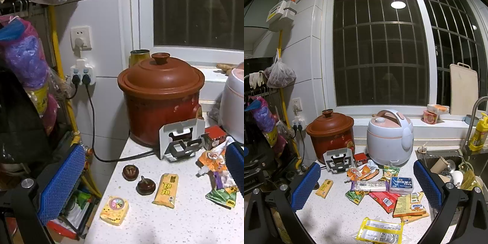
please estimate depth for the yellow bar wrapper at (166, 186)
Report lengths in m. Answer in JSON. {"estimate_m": 0.384}
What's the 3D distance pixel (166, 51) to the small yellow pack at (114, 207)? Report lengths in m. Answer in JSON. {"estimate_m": 0.573}
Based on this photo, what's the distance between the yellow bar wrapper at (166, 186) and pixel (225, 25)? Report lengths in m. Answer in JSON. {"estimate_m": 0.669}
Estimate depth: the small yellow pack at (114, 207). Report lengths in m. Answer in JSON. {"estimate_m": 0.354}
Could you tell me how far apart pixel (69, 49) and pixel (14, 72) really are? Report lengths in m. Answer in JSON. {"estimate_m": 0.343}
